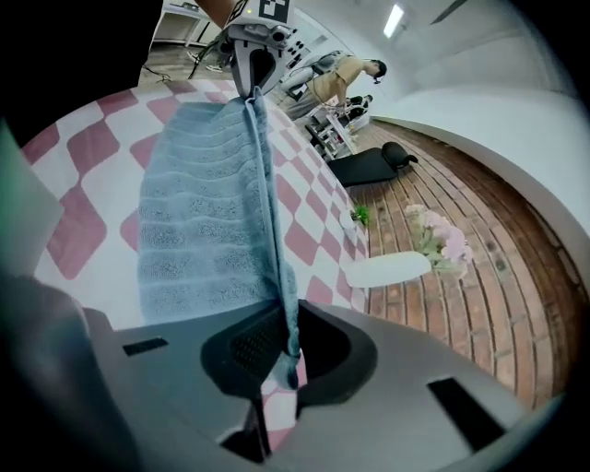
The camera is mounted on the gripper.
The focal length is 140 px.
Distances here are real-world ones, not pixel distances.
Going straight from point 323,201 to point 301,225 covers 145 millimeters.
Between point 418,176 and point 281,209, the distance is 875 millimeters.
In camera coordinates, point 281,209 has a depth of 257 millimeters.
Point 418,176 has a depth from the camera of 624 millimeters.
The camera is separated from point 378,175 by 695 millimeters.
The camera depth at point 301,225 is 286 millimeters.
